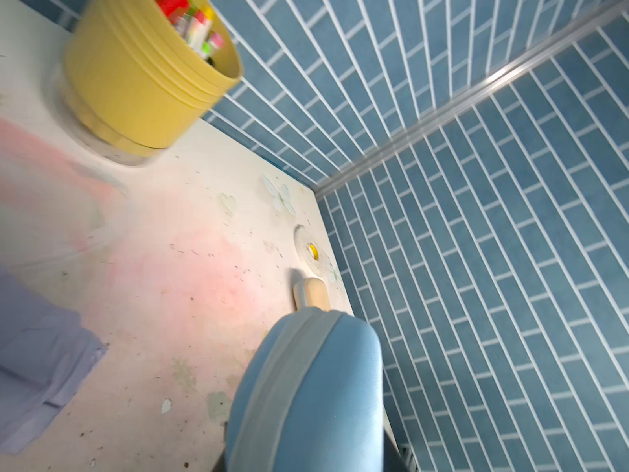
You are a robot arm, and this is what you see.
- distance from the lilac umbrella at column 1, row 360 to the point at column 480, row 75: 893 millimetres
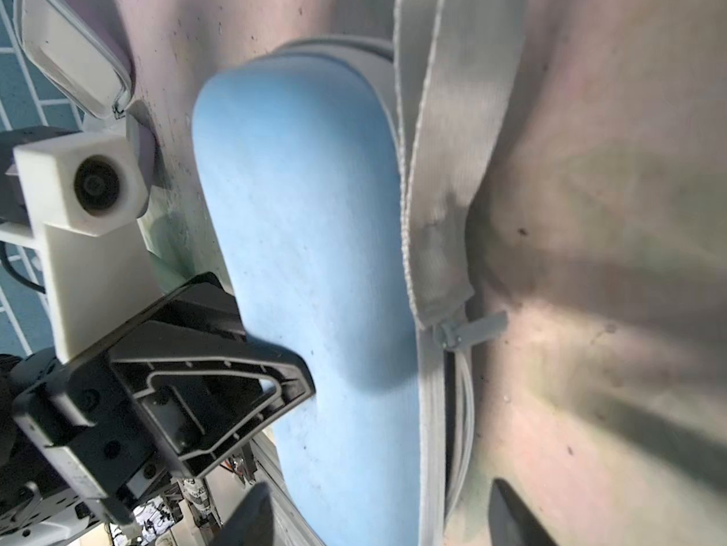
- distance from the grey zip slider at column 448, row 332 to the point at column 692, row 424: 53 millimetres
